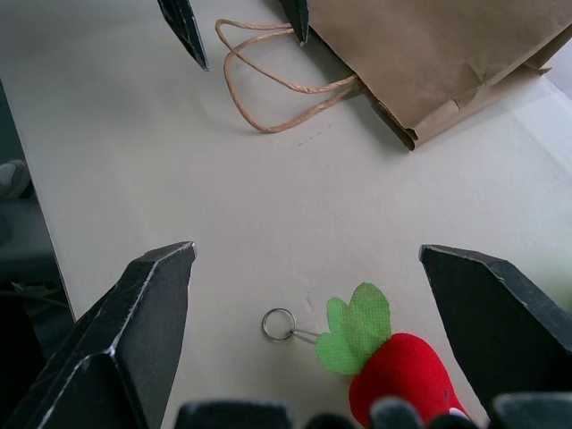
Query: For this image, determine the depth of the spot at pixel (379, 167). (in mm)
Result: 232 mm
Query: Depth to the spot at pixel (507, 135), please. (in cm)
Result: 24.6 cm
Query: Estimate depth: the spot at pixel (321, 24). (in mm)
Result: 278 mm
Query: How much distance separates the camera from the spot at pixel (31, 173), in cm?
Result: 21.5 cm
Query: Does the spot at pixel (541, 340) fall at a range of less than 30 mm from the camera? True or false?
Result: false
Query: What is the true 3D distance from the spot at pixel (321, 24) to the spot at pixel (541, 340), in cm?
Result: 27.8 cm
